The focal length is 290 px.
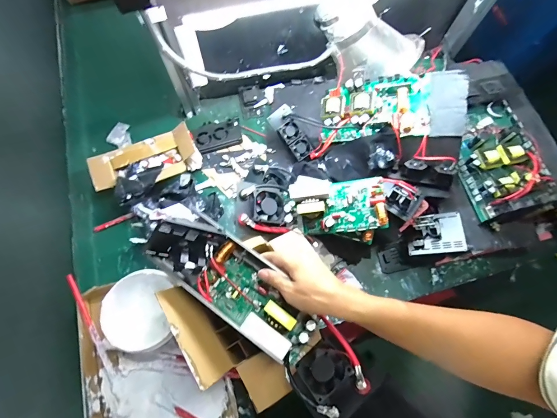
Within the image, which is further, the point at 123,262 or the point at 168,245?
the point at 123,262

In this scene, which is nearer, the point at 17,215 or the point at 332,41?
the point at 332,41

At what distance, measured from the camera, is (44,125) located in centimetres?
126.0

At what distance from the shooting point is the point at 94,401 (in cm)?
52.1

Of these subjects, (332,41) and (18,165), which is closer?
(332,41)

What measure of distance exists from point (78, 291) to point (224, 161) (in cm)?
39.0

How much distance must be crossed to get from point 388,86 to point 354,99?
0.226ft

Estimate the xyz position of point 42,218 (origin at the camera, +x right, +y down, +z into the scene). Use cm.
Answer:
(-94.4, 3.9, 117.9)

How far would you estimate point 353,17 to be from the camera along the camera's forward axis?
60.8cm

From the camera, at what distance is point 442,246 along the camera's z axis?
0.565 meters

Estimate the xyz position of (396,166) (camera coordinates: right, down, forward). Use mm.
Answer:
(246, -88, 612)

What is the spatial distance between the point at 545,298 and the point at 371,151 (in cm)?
147.1

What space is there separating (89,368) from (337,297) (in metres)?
0.493

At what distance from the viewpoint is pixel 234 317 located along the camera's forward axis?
17.81 inches

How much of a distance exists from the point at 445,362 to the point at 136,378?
516 millimetres

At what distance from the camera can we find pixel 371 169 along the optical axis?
598mm

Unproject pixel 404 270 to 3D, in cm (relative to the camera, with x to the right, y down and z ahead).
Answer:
(27.0, 13.2, 63.0)

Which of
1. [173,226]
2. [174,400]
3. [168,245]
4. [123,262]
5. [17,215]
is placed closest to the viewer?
[173,226]

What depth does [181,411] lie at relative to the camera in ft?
1.700

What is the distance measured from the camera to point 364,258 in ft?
2.081

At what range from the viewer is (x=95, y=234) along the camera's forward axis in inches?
24.50

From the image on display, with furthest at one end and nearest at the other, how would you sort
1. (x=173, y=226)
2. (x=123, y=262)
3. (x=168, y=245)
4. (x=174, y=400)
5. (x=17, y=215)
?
(x=17, y=215)
(x=123, y=262)
(x=174, y=400)
(x=168, y=245)
(x=173, y=226)

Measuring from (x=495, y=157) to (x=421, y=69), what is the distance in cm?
27.0
